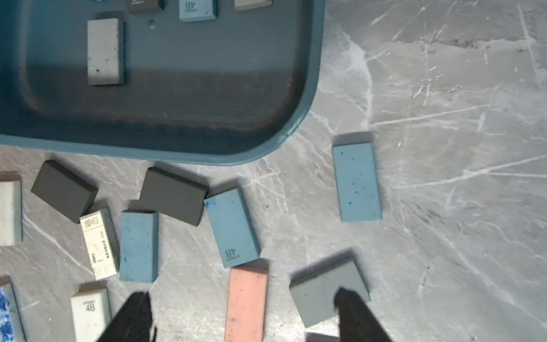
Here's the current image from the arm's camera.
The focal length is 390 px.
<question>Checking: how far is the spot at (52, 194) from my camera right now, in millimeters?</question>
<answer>278 mm</answer>
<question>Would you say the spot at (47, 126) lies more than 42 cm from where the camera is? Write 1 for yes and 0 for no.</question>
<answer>0</answer>
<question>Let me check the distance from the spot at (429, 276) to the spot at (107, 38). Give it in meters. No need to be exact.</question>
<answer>0.26 m</answer>
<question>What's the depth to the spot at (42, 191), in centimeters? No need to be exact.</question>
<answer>28 cm</answer>
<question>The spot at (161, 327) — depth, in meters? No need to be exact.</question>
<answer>0.29 m</answer>
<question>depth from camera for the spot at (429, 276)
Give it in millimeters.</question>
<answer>261 mm</answer>
